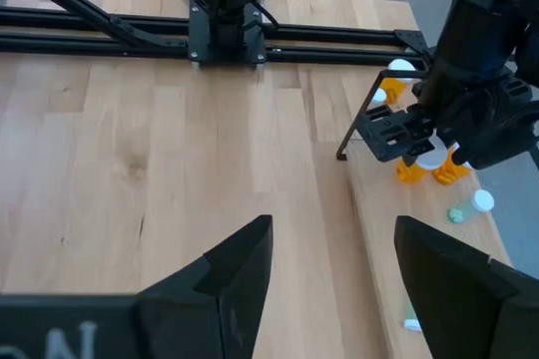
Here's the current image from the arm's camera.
<question>How much does the wrist need to advance for the fingertips to be even with the white cap at pixel (483,200)? I need it in centimetres. Digits only.</question>
<answer>26.0</answer>
